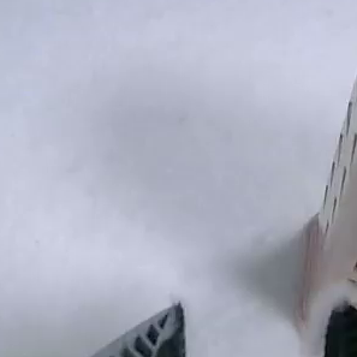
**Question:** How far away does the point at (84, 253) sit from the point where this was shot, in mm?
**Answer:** 258 mm or so.

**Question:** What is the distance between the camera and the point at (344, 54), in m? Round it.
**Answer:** Roughly 0.32 m from the viewpoint.

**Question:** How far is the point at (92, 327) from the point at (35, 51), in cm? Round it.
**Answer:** That's roughly 18 cm.

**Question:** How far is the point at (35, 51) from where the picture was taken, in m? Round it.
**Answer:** Roughly 0.34 m.

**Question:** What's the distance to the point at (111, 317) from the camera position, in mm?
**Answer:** The camera is 238 mm from the point at (111, 317).

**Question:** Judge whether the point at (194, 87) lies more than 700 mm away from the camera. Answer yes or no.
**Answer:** no

